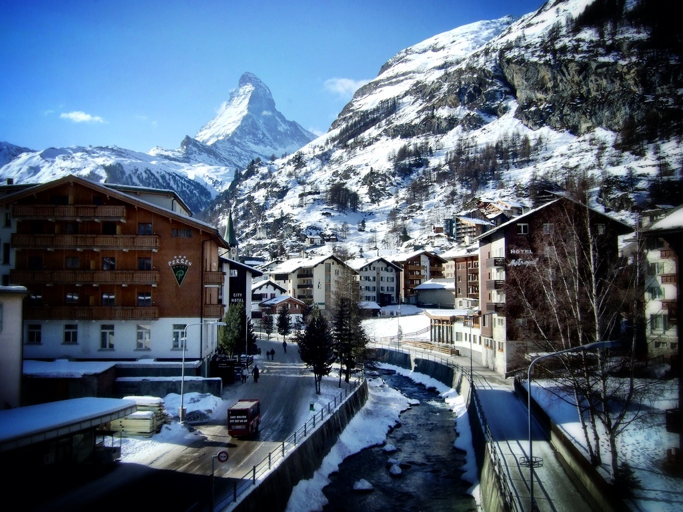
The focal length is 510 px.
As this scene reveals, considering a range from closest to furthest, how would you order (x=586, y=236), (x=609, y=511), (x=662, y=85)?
(x=609, y=511) → (x=586, y=236) → (x=662, y=85)

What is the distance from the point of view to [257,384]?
140 ft

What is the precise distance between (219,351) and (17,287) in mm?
29662

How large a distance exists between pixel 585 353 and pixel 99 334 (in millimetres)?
33587

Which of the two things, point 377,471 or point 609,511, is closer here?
point 609,511

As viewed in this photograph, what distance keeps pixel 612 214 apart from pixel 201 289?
42294 millimetres

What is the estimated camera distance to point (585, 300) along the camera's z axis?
29.2 meters

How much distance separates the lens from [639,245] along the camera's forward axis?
71.3 ft

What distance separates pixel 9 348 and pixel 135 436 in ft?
25.6

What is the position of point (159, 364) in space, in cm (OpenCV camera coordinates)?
(-1310, 778, 3628)

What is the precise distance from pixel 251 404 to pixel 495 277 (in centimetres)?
3220

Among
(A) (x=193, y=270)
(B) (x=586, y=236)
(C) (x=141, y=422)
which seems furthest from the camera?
(A) (x=193, y=270)

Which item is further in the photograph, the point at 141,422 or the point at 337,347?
the point at 337,347

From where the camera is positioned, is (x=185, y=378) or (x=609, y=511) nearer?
(x=609, y=511)

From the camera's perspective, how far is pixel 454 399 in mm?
47344

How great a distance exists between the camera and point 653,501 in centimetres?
1816

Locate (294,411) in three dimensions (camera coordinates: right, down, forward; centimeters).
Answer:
(-319, 1051, 3425)

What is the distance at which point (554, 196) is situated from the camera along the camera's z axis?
4731 cm

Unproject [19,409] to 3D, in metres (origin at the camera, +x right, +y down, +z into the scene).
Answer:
(-13.73, 6.56, 21.56)

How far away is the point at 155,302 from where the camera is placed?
39.2 metres

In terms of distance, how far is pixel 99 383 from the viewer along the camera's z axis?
108 ft

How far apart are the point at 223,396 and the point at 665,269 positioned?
30.2 meters

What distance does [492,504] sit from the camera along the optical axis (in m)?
22.0
